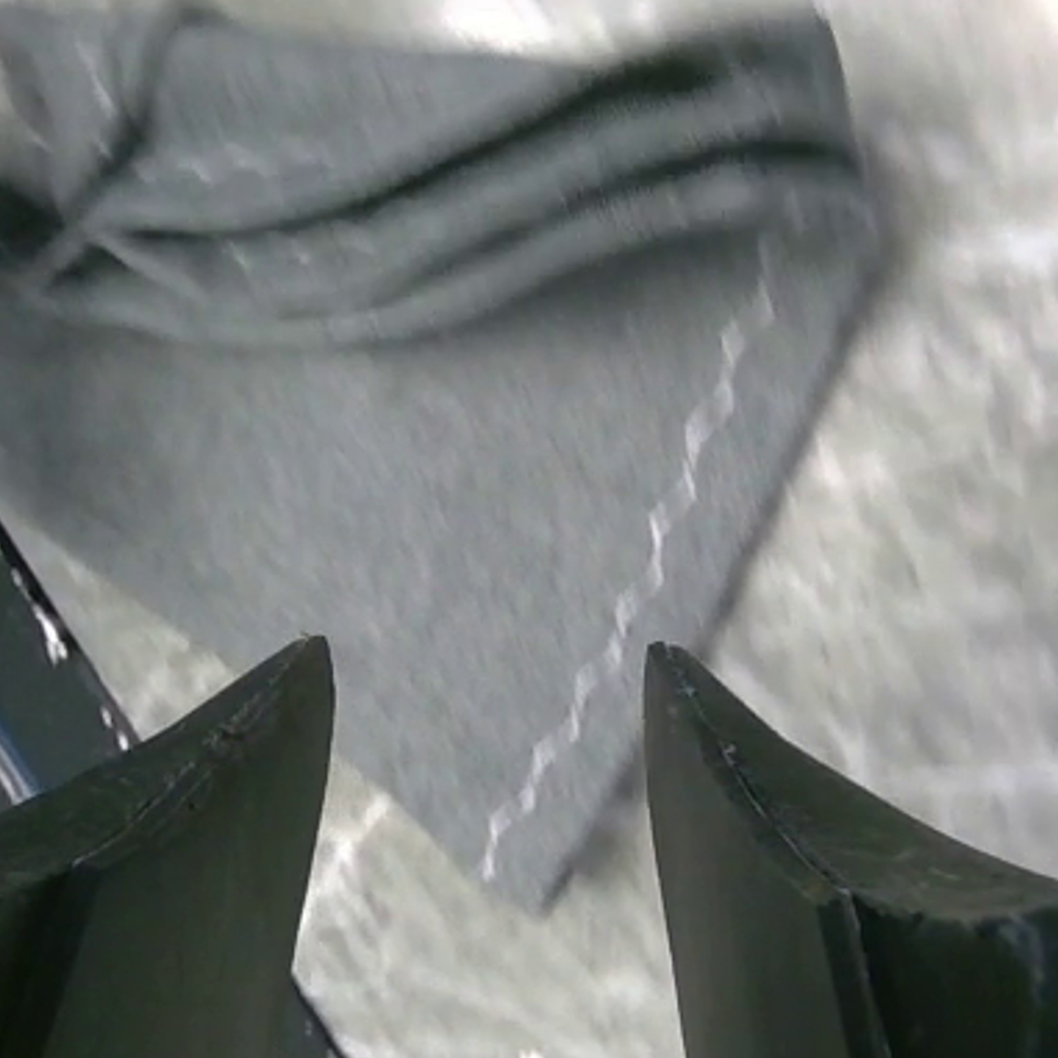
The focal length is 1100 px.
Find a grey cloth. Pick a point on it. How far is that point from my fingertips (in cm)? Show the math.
Where the fingertips would meet: pixel (482, 671), depth ≈ 14.9 cm
Grey cloth: pixel (423, 359), depth ≈ 28.7 cm
Forward = object depth - fingertip depth = 28.7 - 14.9 = 13.8 cm
Right of the fingertips ≈ -2.0 cm
Down from the fingertips ≈ -6.5 cm
Straight-line distance = √(forward² + right² + down²) = √(13.8² + (-2.0)² + (-6.5)²) = 15.4 cm
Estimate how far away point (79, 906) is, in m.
0.067
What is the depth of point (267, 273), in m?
0.288
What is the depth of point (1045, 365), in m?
0.215
